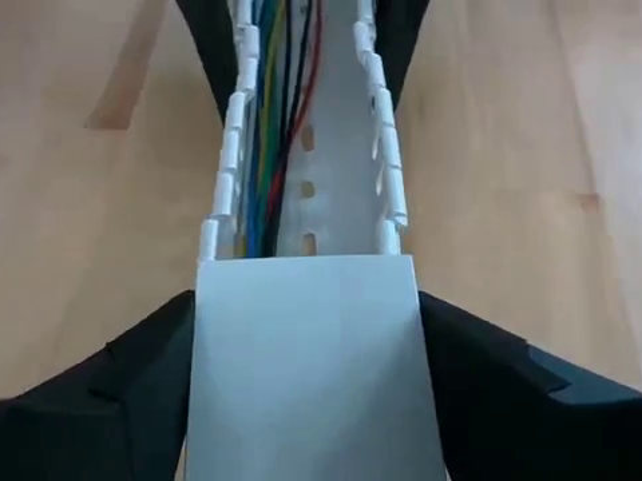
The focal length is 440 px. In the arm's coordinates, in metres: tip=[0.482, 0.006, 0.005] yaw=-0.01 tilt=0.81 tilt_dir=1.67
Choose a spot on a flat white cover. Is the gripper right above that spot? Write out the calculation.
Flat white cover: at (308, 349)
Spot straight below the gripper: (316, 315)
Error right in the picture ≈ -0.002 m
Error up in the picture ≈ -0.011 m
Picture right, in the arm's axes = (cos(yaw), sin(yaw)) = (cos(-0.01), sin(-0.01)) = (1.000, -0.010)
Picture up, in the arm's axes = (-sin(yaw), cos(yaw)) = (0.010, 1.000)
Move = error right × picture right + error up × picture up = -0.002 × (1.000, -0.010) + (-0.011) × (0.010, 1.000) = (-0.002, -0.011) m
Target = tip + move = (0.482, 0.006) + (-0.002, -0.011) = (0.480, -0.005) m
Distance to move = √((-0.002)² + (-0.011)²) = 0.011 m
Lined up (within 0.02 m)? 0.011 < 0.02, so yes
